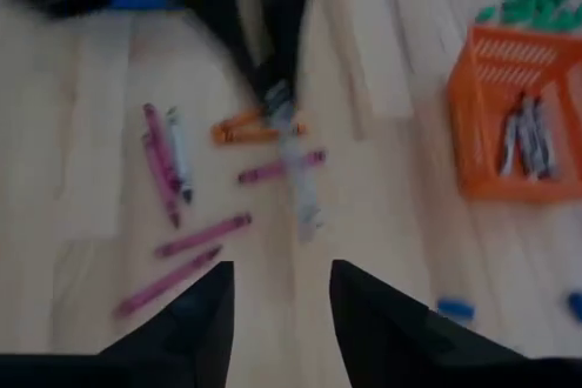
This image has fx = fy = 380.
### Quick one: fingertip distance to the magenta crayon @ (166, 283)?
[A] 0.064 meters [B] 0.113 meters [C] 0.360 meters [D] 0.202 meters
[D] 0.202 meters

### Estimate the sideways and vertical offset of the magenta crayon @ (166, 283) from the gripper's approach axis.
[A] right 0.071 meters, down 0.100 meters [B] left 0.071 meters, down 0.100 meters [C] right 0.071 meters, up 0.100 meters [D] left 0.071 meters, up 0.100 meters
[B] left 0.071 meters, down 0.100 meters

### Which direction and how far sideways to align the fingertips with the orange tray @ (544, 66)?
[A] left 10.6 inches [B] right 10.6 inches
[B] right 10.6 inches

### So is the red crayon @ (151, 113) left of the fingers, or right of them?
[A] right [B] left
[B] left

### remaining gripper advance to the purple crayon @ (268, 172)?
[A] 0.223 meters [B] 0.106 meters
[A] 0.223 meters

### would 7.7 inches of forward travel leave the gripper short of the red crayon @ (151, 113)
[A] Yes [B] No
[A] Yes

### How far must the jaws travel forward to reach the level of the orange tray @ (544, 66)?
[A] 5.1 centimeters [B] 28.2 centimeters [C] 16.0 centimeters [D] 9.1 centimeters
[B] 28.2 centimeters

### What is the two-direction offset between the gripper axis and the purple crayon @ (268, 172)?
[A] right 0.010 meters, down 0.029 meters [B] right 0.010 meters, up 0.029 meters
[A] right 0.010 meters, down 0.029 meters

